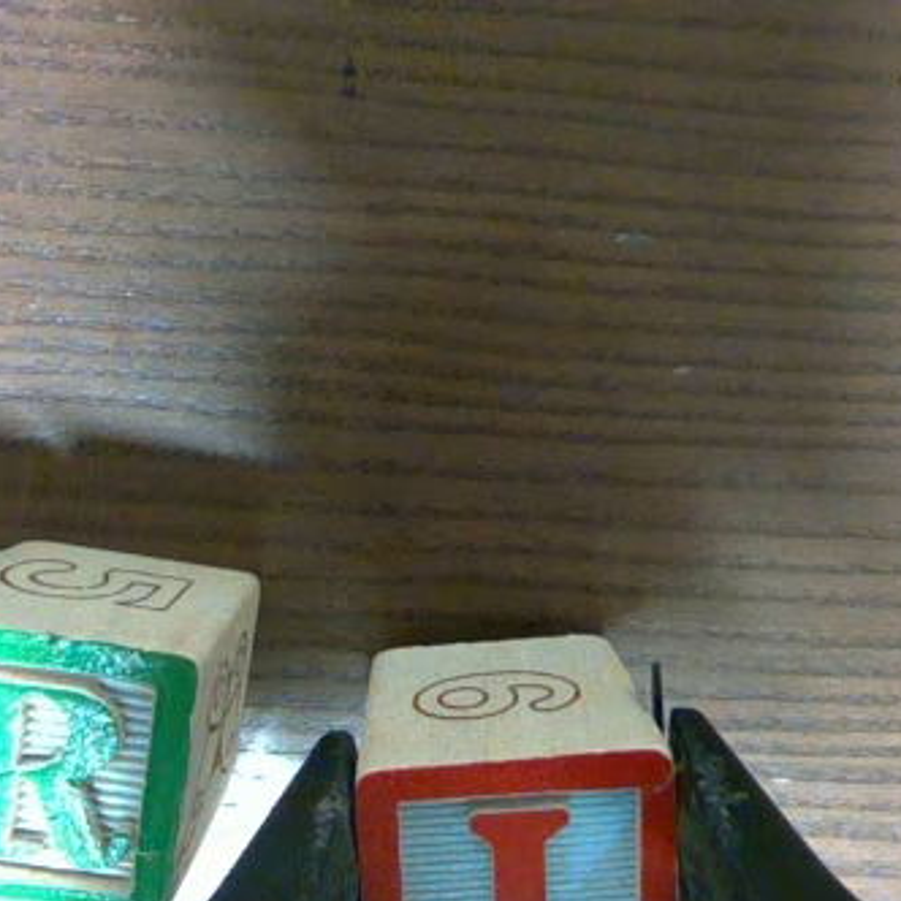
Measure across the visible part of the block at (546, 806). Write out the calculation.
Actual size ≈ 2.9 cm
Opposite edges: (356, 809), (674, 805)
Size in pixels = √((674 - 356)² + (809 - 805)²) = 318 px
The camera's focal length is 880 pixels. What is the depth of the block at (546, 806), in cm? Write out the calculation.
Distance = focal length × actual size / size in pixels = 880 × 2.9 / 318 = 8.0 cm
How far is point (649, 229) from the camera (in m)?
0.109
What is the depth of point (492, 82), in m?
0.105
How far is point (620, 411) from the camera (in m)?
0.112
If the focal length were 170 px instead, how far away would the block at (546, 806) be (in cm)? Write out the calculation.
Distance = focal length × actual size / size in pixels = 170 × 2.9 / 318 = 1.6 cm
